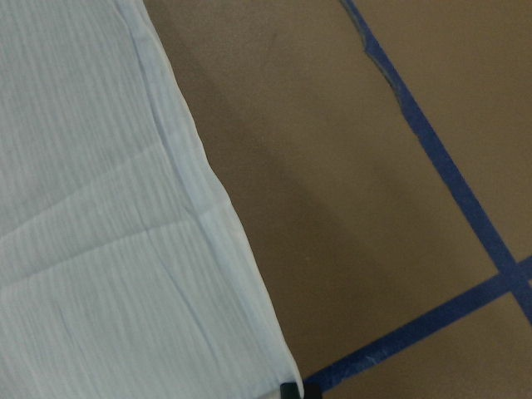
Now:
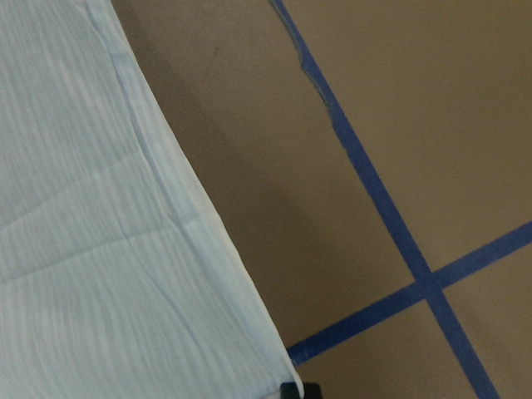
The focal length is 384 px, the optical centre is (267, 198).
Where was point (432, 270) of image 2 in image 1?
[517, 260]
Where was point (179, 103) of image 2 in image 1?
[238, 94]
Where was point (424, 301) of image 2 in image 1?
[509, 293]
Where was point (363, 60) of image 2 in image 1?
[431, 40]
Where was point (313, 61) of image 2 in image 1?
[377, 44]
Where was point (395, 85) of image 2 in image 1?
[466, 65]
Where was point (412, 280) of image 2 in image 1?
[495, 272]
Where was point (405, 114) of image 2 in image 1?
[479, 95]
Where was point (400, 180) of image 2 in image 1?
[477, 166]
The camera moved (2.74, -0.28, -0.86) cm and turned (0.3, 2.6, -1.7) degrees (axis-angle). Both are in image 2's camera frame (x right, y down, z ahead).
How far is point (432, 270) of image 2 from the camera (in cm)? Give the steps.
Match in image 1: (517, 260)
Lens distortion: small
Corrected for the turn = (517, 260) rotated by (-0.3, -2.6, 1.7) degrees = (491, 267)
Shift in x = 491 − 432 = 59 px
Pixels from centre = 491 − 267 = 224 px
Depth = (focal length × move right − pixels from centre × move ahead) ÷ shift = (384 × 2.74 − 224 × (-0.86)) ÷ 59 = (1052.16 − (-192.64)) ÷ 59 = 1244.8 ÷ 59 = 21.1 cm
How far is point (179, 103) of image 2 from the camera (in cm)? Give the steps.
Match in image 1: (238, 94)
Lens distortion: small
Corrected for the turn = (238, 94) rotated by (-0.3, -2.6, 1.7) degrees = (224, 95)
Shift in x = 224 − 179 = 45 px
Pixels from centre = 224 − 267 = -43 px
Depth = (focal length × move right − pixels from centre × move ahead) ÷ shift = (384 × 2.74 − (-43) × (-0.86)) ÷ 45 = (1052.16 − 36.98) ÷ 45 = 1015.18 ÷ 45 = 22.6 cm
